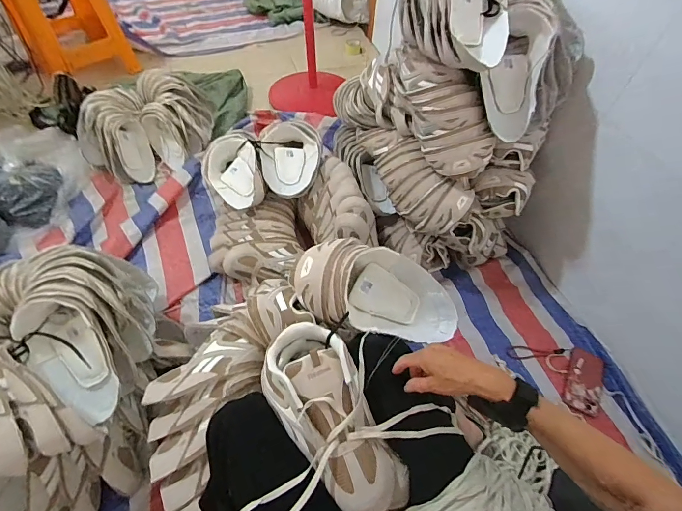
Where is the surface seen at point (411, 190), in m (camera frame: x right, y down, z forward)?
(0.173, -0.159, 0.884)

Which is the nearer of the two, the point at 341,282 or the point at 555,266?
the point at 341,282

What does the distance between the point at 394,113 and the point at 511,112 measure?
0.302 m

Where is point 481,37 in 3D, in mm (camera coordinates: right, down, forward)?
(274, -425, 702)

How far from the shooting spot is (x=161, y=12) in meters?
1.988

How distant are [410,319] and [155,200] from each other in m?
0.895

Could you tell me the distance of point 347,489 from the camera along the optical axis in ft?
1.480

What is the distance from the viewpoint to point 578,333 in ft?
3.038

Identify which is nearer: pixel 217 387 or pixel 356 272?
pixel 217 387

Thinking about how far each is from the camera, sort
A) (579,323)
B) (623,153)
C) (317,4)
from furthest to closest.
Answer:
1. (317,4)
2. (579,323)
3. (623,153)

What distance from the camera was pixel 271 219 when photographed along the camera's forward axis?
1001 mm

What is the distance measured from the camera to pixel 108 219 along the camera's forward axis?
3.748 feet

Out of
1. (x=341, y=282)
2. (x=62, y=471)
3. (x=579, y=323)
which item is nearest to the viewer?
(x=341, y=282)

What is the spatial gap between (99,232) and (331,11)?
1.623 m

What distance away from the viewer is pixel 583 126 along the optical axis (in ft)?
2.673

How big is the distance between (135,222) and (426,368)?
0.976 m

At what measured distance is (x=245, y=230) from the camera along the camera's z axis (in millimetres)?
1006

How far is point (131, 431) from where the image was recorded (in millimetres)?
715

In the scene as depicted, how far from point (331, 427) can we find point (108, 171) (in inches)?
45.86

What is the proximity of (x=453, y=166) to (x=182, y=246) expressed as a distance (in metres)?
0.805

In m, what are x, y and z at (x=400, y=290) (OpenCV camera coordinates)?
(0.112, 0.065, 0.675)

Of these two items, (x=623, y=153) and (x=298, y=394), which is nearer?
(x=298, y=394)

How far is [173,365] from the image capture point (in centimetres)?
82.2
